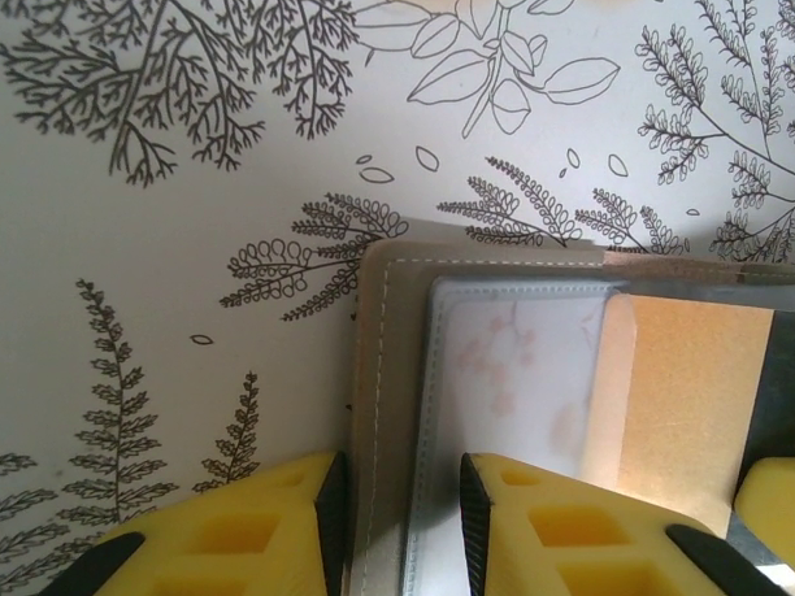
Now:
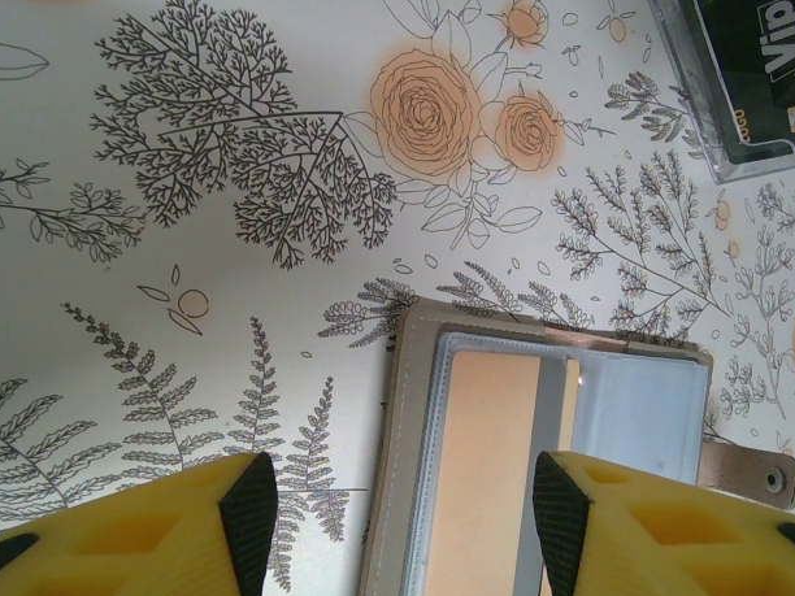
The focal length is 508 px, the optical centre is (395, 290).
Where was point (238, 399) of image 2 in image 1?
[75, 429]
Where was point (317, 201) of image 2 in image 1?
[193, 45]
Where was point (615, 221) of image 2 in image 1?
[732, 83]
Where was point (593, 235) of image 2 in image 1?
[697, 108]
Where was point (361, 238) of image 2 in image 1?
[292, 118]
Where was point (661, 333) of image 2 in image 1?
[781, 259]
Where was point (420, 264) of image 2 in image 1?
[407, 165]
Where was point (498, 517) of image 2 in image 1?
hidden
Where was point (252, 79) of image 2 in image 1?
out of view
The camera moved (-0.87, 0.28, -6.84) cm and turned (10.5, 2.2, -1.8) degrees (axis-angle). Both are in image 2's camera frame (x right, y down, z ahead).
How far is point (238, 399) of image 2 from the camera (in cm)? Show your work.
Match in image 1: (75, 429)
Lens distortion: small
Corrected for the turn = (75, 429) rotated by (-10.5, -2.2, 1.8) degrees = (17, 529)
Parallax in x = 17 − 238 = -221 px
Pixels from centre = 17 − 395 = -378 px
Depth = (focal length × move right − pixels from centre × move ahead) / parallax = (508 × (-0.87) − (-378) × (-6.84)) / (-221) = (-441.96 − 2585.52) / (-221) = -3027.48 / (-221) = 13.7 cm
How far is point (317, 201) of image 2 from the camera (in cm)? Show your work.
Match in image 1: (193, 45)
Lens distortion: small
Corrected for the turn = (193, 45) rotated by (-10.5, -2.2, 1.8) degrees = (191, 143)
Parallax in x = 191 − 317 = -126 px
Pixels from centre = 191 − 395 = -204 px
Depth = (focal length × move right − pixels from centre × move ahead) / parallax = (508 × (-0.87) − (-204) × (-6.84)) / (-126) = (-441.96 − 1395.36) / (-126) = -1837.32 / (-126) = 14.6 cm
